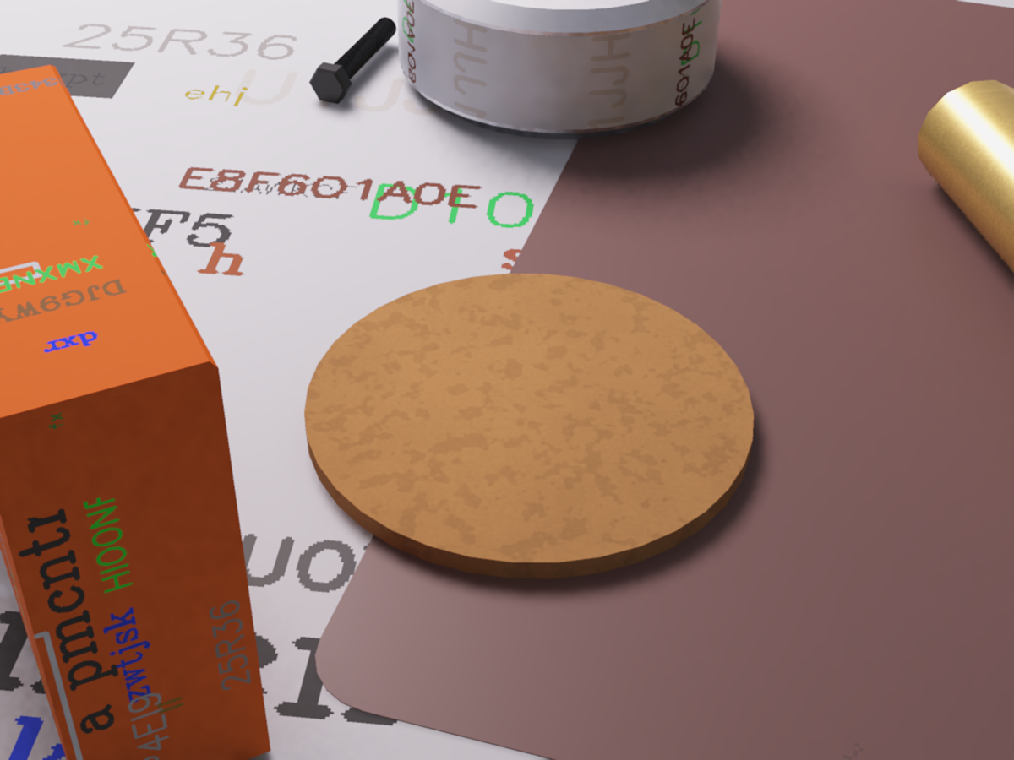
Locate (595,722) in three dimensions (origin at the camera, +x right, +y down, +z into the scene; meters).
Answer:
(0.014, 0.054, 0.231)

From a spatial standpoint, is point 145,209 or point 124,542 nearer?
point 124,542

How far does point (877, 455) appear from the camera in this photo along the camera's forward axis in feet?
0.922

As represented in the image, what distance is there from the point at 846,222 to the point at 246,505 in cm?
15.9

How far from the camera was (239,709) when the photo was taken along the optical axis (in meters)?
0.216

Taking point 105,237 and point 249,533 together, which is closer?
point 105,237

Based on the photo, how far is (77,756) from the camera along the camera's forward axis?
0.678 feet

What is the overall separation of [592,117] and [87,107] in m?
0.131

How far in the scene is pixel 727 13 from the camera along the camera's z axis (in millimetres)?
431

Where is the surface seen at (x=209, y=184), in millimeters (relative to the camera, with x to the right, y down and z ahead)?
(-71, -47, 353)

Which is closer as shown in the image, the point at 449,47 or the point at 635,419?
the point at 635,419

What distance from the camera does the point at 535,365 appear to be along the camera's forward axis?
0.965 ft

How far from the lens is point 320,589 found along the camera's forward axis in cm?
25.2

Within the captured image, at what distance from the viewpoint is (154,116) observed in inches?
14.90

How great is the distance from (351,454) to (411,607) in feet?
0.120

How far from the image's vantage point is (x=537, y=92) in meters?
0.360

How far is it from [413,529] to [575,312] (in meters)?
0.071
